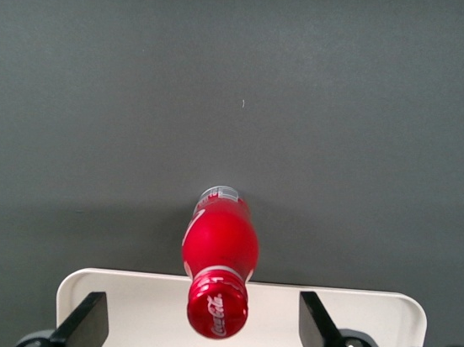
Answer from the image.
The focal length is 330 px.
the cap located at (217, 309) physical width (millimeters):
24
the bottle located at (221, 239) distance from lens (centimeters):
17.5
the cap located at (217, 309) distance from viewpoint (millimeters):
129
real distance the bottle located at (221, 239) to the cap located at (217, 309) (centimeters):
5.1
